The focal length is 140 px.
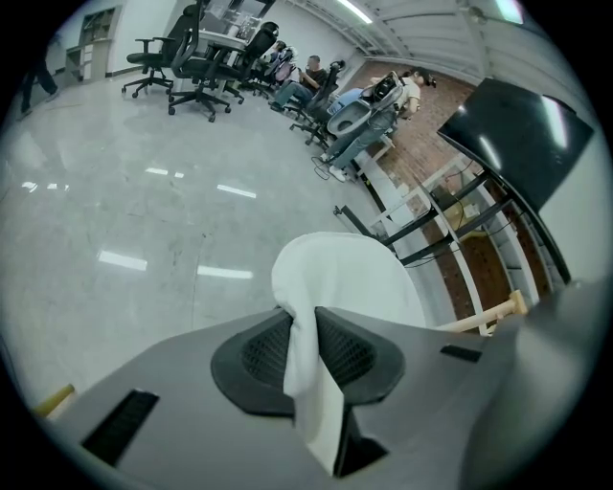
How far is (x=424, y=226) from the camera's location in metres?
1.443

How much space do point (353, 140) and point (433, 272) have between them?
5.425 feet

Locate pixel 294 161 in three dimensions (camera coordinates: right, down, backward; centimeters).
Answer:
(-9.8, -73.3, -122.2)

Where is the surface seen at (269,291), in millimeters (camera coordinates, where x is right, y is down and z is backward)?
(-139, 197, -539)

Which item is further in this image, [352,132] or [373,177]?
[373,177]

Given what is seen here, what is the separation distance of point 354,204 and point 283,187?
2.861 feet

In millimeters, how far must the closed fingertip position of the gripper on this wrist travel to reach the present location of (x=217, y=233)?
563

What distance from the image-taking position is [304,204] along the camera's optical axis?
956mm

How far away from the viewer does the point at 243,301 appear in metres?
0.466

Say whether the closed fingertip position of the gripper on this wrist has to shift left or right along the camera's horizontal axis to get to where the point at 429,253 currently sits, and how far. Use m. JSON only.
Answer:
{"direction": "right", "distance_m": 0.732}

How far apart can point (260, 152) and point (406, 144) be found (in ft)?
6.981

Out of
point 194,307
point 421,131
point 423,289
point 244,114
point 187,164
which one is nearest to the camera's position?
point 194,307

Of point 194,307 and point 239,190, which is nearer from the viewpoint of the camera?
point 194,307

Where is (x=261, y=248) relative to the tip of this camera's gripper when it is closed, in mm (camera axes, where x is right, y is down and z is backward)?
(-197, -22, -506)

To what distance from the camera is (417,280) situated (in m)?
1.048

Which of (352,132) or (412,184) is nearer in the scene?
(352,132)

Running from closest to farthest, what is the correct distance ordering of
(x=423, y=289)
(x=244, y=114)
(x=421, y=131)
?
1. (x=423, y=289)
2. (x=244, y=114)
3. (x=421, y=131)

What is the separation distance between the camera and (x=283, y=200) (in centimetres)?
86.1

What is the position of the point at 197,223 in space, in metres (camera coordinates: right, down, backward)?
(-0.433, -0.071, -0.503)

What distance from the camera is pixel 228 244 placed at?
0.539 meters

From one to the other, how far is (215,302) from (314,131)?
7.281 ft

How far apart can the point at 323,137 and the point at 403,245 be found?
5.891 ft

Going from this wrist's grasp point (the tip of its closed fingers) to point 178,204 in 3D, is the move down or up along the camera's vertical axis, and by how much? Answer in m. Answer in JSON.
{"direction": "up", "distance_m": 0.209}

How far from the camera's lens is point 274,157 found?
3.496 feet

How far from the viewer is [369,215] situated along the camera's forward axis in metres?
1.546

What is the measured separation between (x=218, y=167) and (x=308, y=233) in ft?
2.138

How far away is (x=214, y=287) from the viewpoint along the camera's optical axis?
0.434 meters
